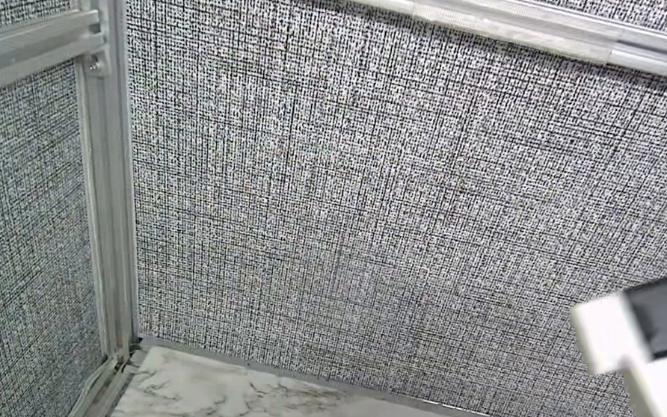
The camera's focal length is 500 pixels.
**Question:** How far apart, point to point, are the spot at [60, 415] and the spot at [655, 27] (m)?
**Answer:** 0.773

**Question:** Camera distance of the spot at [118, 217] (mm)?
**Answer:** 633

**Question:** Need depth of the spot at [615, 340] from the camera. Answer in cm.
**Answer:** 21.9

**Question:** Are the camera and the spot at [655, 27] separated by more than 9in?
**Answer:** Yep.

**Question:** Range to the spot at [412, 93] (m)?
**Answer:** 0.559

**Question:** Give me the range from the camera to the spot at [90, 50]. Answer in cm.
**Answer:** 51.8

